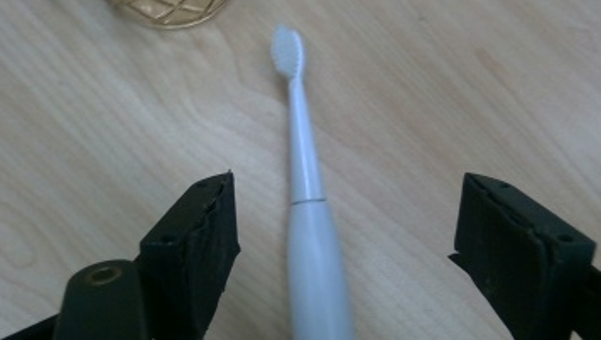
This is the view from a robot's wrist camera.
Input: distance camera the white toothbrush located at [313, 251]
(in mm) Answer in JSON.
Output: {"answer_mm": 151}
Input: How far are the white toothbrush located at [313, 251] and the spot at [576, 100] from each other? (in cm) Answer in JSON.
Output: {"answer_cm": 17.1}
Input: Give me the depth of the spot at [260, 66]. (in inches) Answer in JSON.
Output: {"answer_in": 7.1}
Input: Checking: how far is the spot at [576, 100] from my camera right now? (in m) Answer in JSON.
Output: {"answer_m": 0.197}
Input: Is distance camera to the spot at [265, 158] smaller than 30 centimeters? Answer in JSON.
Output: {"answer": true}
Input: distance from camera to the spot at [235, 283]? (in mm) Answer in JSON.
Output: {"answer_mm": 159}
